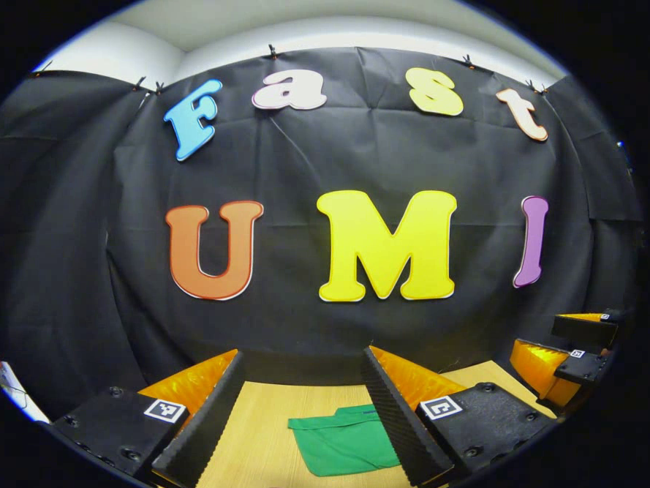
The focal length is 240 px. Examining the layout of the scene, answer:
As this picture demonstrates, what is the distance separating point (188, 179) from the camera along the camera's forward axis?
508mm

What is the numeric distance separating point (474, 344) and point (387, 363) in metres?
0.585

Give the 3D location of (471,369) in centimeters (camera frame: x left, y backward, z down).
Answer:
(-46.1, -51.3, 41.7)

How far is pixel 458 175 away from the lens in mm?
468

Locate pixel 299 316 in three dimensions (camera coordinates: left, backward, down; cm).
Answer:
(5.7, -51.0, 18.8)

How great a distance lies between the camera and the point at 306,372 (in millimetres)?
530

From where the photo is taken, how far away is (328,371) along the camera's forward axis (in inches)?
20.78

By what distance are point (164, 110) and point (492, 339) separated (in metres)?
1.323

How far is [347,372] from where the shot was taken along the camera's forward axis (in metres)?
0.528

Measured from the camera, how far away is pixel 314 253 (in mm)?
495

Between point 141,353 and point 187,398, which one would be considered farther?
point 141,353

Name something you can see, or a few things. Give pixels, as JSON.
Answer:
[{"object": "folded green cotton shirt", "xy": [345, 446]}, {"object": "pale wooden table", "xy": [257, 435]}]

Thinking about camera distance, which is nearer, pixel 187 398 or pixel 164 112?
pixel 187 398

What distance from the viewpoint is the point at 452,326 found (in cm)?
48.6

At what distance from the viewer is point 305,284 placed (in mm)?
503

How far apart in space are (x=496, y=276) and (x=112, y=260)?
113.8cm

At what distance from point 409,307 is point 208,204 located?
21.88 inches
